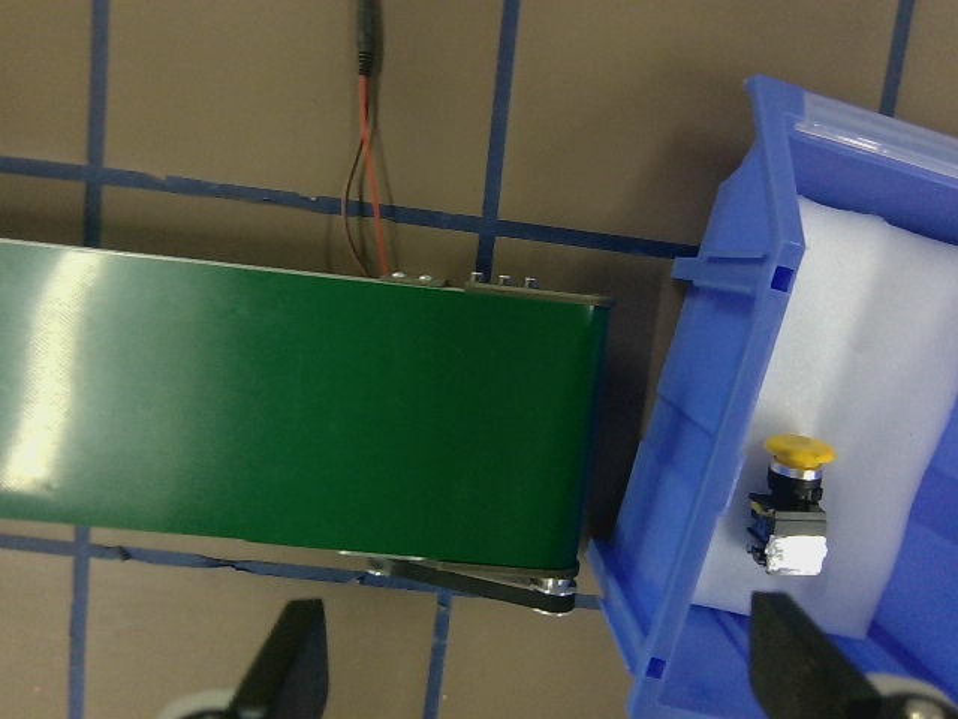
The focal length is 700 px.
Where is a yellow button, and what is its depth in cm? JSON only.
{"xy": [800, 453], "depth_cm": 40.0}
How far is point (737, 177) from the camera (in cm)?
39.0
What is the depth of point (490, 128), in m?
0.42
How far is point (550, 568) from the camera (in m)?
0.39
